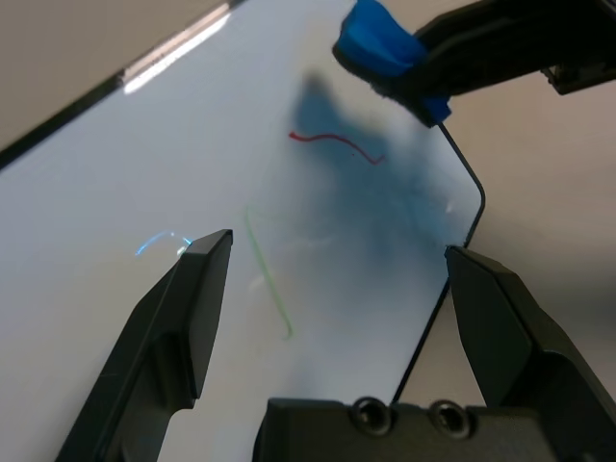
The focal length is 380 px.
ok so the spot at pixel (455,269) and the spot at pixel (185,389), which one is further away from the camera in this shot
The spot at pixel (455,269)
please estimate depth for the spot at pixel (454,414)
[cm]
6.1 cm
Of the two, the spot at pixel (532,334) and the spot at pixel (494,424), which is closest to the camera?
The spot at pixel (494,424)
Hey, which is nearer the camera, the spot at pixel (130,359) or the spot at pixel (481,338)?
The spot at pixel (130,359)
